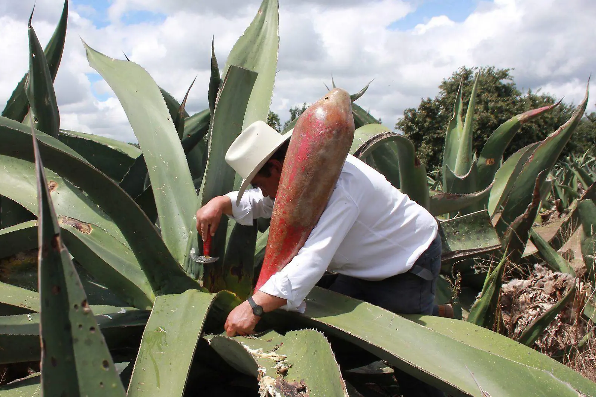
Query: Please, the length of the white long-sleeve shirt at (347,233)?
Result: I'd put the white long-sleeve shirt at (347,233) at 0.71 m.
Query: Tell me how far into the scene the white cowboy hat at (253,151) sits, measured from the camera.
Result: 2.34 m from the camera.
